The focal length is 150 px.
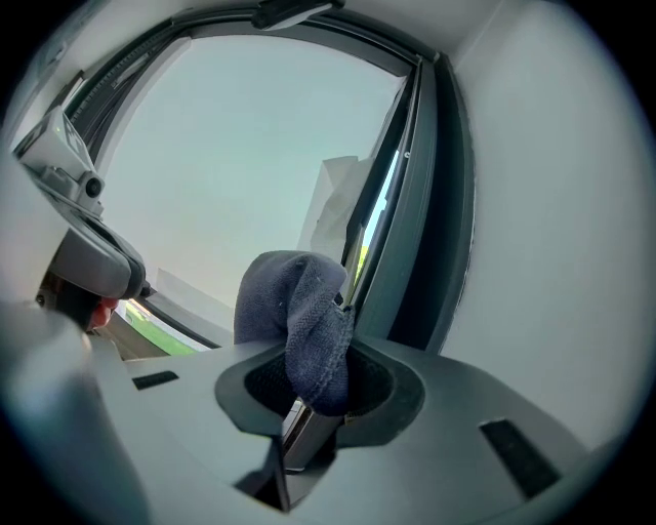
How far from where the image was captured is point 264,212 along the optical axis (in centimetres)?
25.8

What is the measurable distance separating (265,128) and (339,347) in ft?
1.232

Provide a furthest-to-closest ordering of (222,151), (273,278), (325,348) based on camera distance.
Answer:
(222,151) > (273,278) > (325,348)

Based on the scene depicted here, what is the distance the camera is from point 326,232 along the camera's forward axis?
0.718 feet

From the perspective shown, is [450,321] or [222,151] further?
[222,151]

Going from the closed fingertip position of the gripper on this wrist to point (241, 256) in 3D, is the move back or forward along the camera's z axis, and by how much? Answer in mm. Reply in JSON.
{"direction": "forward", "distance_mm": 152}

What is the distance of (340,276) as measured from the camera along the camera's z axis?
9.3 cm

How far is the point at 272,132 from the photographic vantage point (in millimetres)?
247

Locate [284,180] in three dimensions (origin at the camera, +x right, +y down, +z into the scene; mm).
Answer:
(-79, -141, 258)

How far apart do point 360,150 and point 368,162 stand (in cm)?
7.6

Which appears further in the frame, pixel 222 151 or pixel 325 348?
pixel 222 151

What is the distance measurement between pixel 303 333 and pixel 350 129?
1.192ft

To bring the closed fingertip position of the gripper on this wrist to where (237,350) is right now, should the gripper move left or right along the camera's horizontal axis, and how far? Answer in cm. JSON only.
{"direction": "left", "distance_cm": 3.9}

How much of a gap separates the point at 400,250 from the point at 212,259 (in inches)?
12.07

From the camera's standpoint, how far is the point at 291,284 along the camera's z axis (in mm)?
95

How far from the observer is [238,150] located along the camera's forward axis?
0.795 ft

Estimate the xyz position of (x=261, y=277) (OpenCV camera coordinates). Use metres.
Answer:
(-0.047, 0.013, 0.104)

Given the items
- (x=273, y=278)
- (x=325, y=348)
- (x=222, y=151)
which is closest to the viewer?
(x=325, y=348)

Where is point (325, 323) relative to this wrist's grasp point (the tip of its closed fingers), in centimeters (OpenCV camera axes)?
(0.6, -1.9, -2.9)

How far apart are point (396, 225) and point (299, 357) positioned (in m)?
0.112

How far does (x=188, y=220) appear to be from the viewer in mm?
240

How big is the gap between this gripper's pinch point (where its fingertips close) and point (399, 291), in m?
0.067

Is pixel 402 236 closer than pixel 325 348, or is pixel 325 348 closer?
pixel 325 348

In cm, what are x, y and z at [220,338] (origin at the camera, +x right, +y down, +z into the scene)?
(-20.9, 15.6, 24.7)

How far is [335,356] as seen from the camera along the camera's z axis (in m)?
0.073

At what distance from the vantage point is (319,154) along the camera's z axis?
261 millimetres

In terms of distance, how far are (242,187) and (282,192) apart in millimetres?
78
